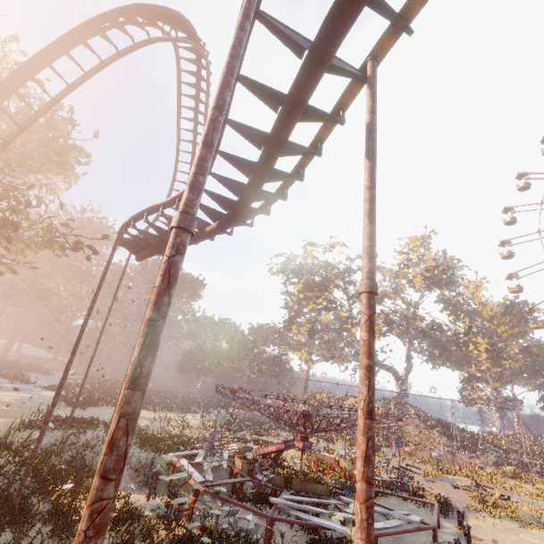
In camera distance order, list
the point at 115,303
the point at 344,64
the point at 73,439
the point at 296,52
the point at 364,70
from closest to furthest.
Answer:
the point at 296,52 → the point at 344,64 → the point at 364,70 → the point at 73,439 → the point at 115,303

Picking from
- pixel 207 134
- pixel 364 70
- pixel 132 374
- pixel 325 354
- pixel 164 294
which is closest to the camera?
pixel 132 374

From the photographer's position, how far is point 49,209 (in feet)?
199

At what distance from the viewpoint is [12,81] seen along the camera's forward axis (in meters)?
11.6

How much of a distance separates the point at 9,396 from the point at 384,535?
90.9 feet

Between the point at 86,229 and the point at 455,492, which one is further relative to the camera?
the point at 86,229

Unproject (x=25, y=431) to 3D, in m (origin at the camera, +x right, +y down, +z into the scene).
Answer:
(-11.77, 7.63, 13.68)

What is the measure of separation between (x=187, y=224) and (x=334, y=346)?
226 ft

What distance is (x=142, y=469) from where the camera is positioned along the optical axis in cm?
1363

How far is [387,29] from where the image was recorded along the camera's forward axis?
4.32 meters

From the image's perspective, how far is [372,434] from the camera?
265 centimetres

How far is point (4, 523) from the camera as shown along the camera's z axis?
7481mm

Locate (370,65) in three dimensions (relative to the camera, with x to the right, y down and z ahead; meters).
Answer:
(1.58, -3.33, 4.59)

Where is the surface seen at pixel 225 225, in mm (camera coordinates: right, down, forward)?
(-1332, -1330, 8167)

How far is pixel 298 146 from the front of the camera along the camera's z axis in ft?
19.3

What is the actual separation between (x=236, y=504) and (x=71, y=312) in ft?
281

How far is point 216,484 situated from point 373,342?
11249mm

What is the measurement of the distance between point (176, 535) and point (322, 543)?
4593 mm

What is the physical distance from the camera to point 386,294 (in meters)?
46.0

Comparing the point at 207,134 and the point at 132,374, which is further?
the point at 207,134

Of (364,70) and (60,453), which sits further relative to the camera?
(60,453)

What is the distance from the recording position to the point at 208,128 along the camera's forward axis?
280 cm

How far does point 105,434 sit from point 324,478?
12448 millimetres
